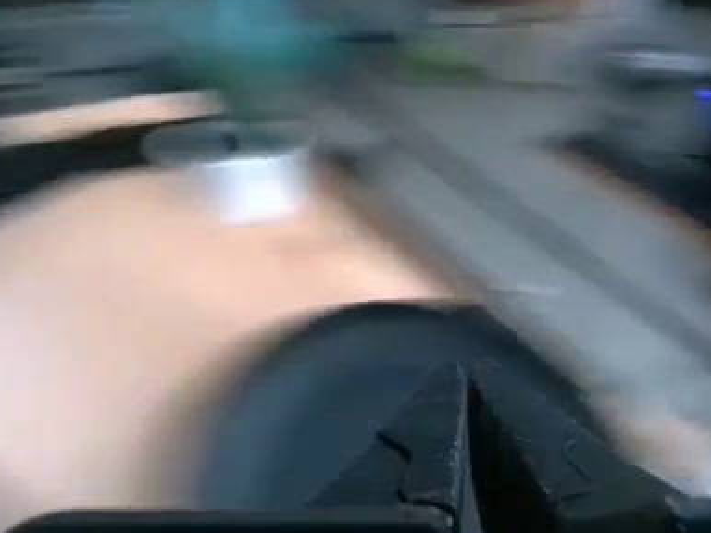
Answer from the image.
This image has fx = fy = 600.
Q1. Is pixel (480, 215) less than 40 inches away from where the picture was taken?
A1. No

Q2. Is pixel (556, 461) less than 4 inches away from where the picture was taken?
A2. Yes

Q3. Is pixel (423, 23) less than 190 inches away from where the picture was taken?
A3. Yes

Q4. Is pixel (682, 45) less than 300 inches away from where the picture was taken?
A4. Yes

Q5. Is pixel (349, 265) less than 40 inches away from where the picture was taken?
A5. Yes

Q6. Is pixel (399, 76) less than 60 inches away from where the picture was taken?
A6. No

